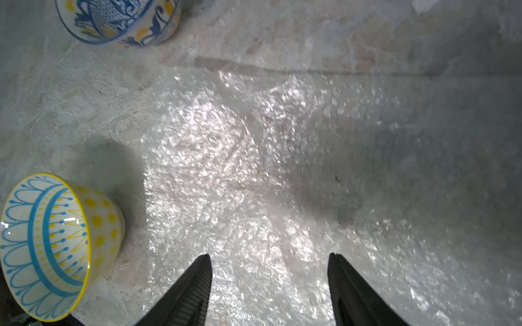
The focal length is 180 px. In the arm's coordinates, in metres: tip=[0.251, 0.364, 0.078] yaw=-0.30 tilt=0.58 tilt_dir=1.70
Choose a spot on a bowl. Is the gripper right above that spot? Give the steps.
Bowl: pixel (138, 22)
Where the gripper would land: (285, 227)
Offset right in the image: about -0.113 m
Offset up in the image: about 0.159 m
Image right, in the arm's axes = (cos(yaw), sin(yaw)) = (cos(-0.30), sin(-0.30)) = (0.955, -0.296)
Image up, in the arm's axes = (-sin(yaw), cos(yaw)) = (0.296, 0.955)
Move = offset right * image right + offset up * image up = -0.113 * (0.955, -0.296) + 0.159 * (0.296, 0.955) = (-0.061, 0.185) m
New position = tip + move = (0.251, 0.364) + (-0.061, 0.185) = (0.190, 0.549) m
Length of the move = sqrt((-0.061)^2 + 0.185^2) = 0.195 m
Lined up (within 0.02 m)? 0.195 >= 0.02, so no
